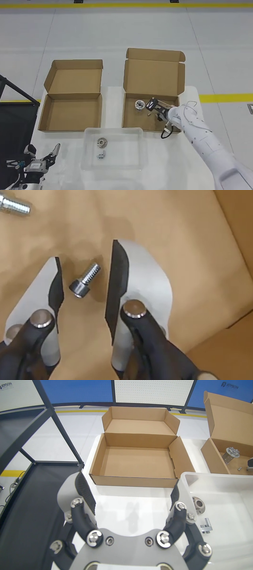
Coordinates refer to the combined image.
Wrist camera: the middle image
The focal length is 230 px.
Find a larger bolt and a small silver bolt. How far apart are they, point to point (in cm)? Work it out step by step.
Larger bolt: at (7, 205), depth ≈ 12.0 cm
Small silver bolt: at (84, 282), depth ≈ 13.9 cm
Difference across the image ≈ 5.8 cm
Depth difference = 13.9 − 12.0 = 1.9 cm
Distance = √(difference across the image² + depth difference²) = √(5.8² + 1.9²) = 6.1 cm
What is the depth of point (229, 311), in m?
0.17
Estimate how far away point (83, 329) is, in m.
0.16
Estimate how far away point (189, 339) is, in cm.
17.2
